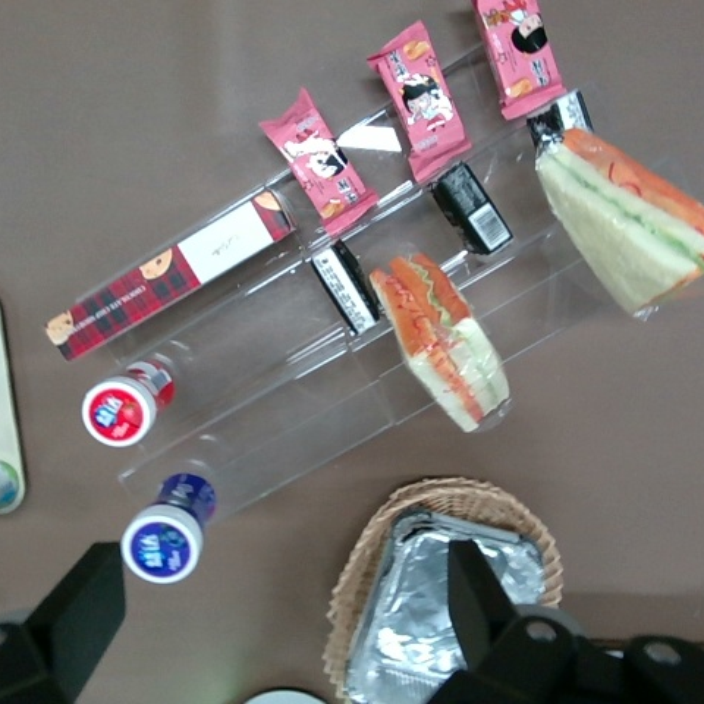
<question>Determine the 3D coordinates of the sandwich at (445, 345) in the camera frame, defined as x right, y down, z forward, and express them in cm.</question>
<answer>[7.4, -0.5, 35.4]</answer>
